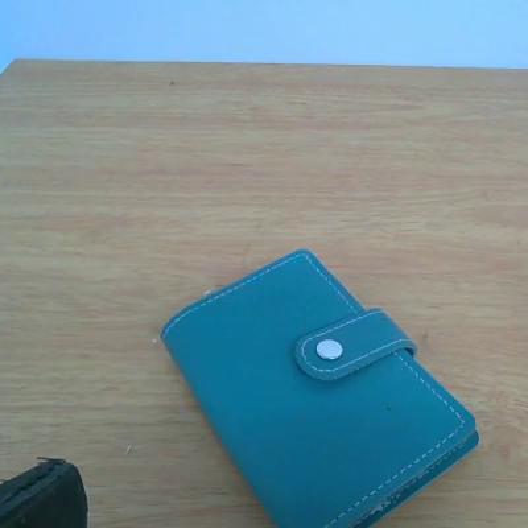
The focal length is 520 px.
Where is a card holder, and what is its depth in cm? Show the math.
Pixel: (317, 396)
Opposite edges: (228, 450), (406, 337)
Size in the image = sqrt((406 - 228)^2 + (450 - 337)^2) = 211 px
True size ≈ 7.6 cm
Depth = focal length * true size / size in the image = 520 * 7.6 / 211 = 18.7 cm
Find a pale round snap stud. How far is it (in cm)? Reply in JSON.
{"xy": [329, 349], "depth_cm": 18.5}
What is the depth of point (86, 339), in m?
0.219
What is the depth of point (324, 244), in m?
0.263
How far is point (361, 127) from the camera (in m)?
0.341
